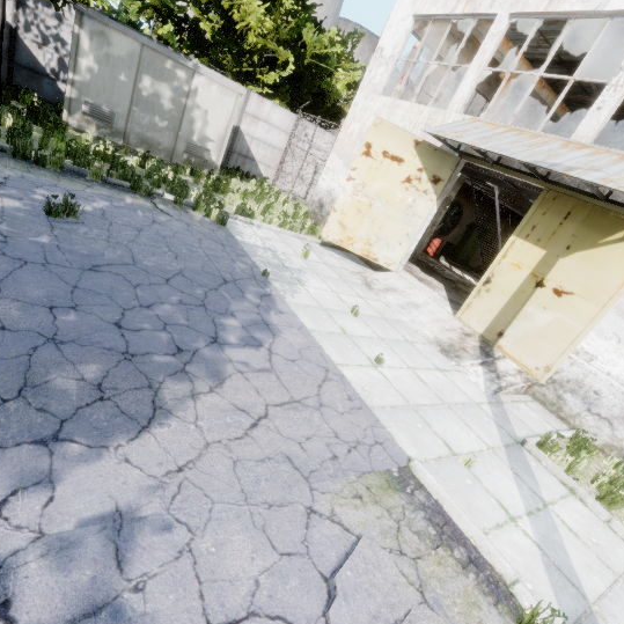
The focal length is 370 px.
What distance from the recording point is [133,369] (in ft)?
13.2

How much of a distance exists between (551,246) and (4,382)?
10.6 m

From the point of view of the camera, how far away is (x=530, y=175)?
31.8 ft

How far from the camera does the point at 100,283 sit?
523 cm

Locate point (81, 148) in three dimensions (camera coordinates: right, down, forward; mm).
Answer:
(-6496, -4574, 10350)

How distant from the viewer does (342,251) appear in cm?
1407

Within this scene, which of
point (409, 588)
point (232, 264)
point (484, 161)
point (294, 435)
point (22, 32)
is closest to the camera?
point (409, 588)

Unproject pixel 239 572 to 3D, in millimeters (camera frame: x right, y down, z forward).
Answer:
(-553, 1966, 2695)

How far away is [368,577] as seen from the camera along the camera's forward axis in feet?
10.1

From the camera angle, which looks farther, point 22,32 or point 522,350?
point 22,32

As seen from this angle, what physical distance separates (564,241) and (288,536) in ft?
30.0

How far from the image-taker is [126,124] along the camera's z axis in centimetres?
1297

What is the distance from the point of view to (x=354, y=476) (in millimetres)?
4115

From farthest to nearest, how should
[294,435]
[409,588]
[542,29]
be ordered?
[542,29] → [294,435] → [409,588]

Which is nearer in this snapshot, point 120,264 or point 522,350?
point 120,264

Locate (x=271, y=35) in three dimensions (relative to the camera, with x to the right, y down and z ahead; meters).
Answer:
(-1.89, -12.56, 17.32)

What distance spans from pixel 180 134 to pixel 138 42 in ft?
9.41

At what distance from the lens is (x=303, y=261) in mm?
10762

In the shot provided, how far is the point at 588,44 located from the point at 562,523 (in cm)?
1741

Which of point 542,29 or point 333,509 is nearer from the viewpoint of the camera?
point 333,509

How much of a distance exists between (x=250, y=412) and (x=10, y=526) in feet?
7.67

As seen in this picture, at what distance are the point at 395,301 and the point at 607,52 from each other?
1320 cm

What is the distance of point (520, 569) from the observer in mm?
4005
